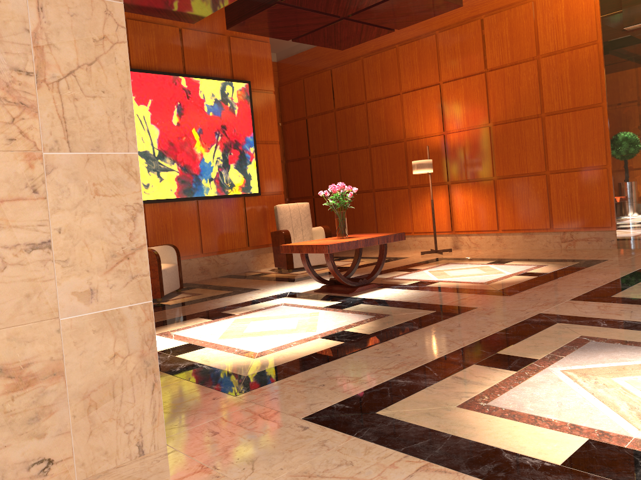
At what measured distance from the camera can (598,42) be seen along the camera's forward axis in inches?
280

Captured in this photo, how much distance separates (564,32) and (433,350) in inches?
230

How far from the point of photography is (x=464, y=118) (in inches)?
337

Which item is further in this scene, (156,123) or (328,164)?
(328,164)

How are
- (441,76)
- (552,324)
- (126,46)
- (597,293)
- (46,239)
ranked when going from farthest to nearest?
1. (441,76)
2. (597,293)
3. (552,324)
4. (126,46)
5. (46,239)

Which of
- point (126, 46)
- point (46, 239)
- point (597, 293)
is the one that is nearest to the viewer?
point (46, 239)

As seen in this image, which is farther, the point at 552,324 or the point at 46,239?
the point at 552,324

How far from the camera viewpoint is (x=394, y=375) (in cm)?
289

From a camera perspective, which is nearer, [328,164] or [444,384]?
[444,384]

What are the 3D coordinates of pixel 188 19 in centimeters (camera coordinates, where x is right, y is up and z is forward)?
(-159, 240, 670)

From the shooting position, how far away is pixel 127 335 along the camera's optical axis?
216cm

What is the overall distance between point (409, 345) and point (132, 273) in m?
1.89

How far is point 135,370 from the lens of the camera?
217 cm

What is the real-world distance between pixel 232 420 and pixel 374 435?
67 cm

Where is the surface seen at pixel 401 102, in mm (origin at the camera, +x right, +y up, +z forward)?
(1379, 1970, 9432)

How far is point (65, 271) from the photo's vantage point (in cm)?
201

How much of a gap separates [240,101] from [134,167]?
20.5 ft

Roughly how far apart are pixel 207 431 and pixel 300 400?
0.47 meters

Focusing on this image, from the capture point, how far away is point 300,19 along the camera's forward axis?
7057 mm

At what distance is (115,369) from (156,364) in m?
0.17

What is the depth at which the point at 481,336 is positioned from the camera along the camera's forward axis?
138 inches

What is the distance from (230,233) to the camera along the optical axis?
26.6ft

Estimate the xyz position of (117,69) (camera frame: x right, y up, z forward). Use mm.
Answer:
(-794, 585, 2176)
